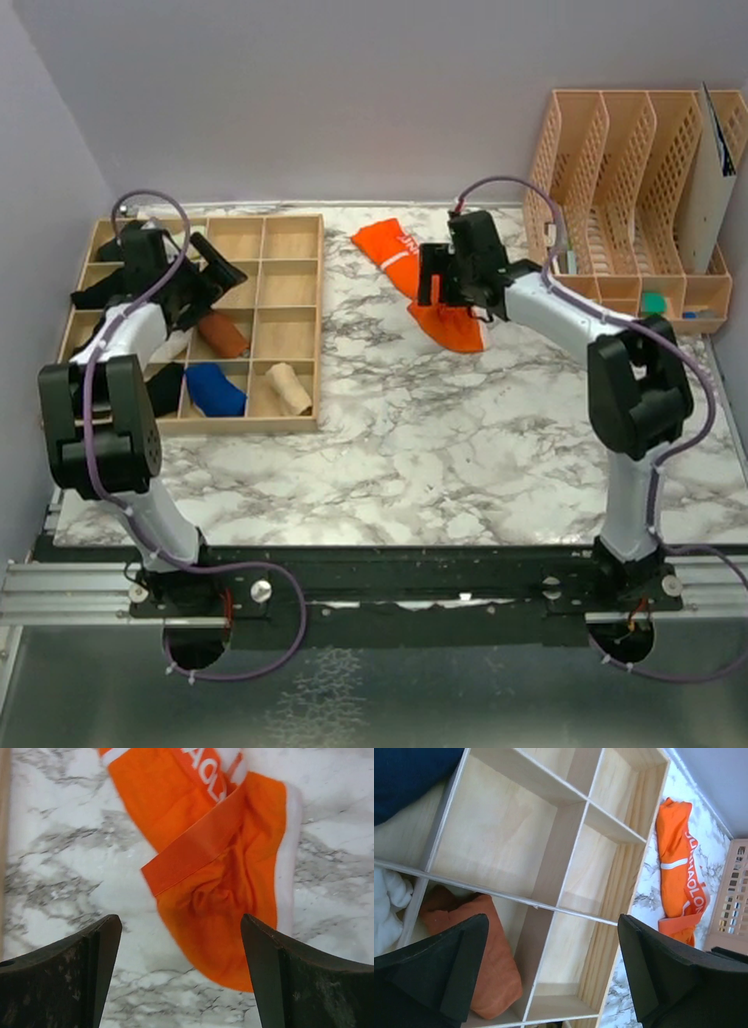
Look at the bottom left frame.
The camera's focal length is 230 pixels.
**Which one is less deep in the scene, point (314, 1010) or point (251, 842)?
A: point (314, 1010)
B: point (251, 842)**
A: point (314, 1010)

**Which one is less deep in the scene, the orange brief at pixel (217, 882) or point (41, 767)?
A: the orange brief at pixel (217, 882)
B: point (41, 767)**
A: the orange brief at pixel (217, 882)

**Which one is less deep in the scene, point (56, 886) or point (255, 768)?
A: point (255, 768)
B: point (56, 886)**
A: point (255, 768)

**What is the distance between the camera and point (224, 847)?
A: 6.6 cm
B: 10.9 cm
C: 18.0 cm
D: 29.8 cm**
C: 18.0 cm

**What's the depth of point (319, 836) in this frame?
A: 19.8 cm
B: 30.5 cm**
A: 19.8 cm

